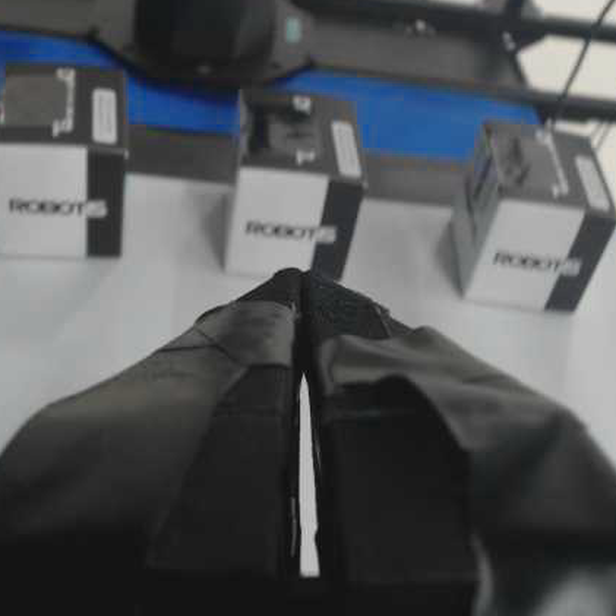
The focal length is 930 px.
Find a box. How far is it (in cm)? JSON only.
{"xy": [59, 148], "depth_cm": 33.4}
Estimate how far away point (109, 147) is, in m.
0.339
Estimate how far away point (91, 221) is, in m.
0.359
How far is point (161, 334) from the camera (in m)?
0.345
